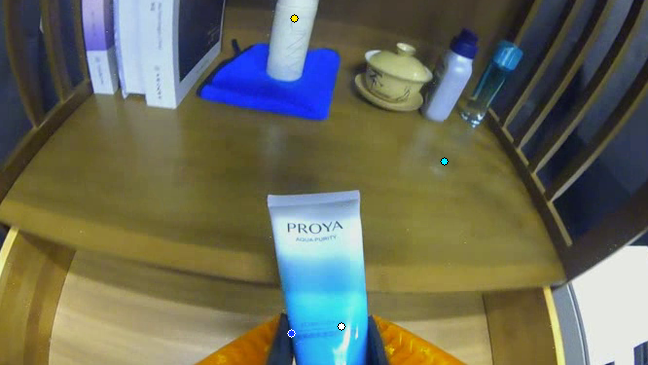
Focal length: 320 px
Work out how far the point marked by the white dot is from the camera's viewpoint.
It's roughly 11.6 cm from the lens.
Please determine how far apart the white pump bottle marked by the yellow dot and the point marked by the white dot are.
Straight line: 30.5 cm.
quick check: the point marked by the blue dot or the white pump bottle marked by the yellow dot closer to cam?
That would be the point marked by the blue dot.
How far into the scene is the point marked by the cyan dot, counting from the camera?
32.0 cm, roughly.
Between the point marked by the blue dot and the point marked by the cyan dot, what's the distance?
About 26.4 cm.
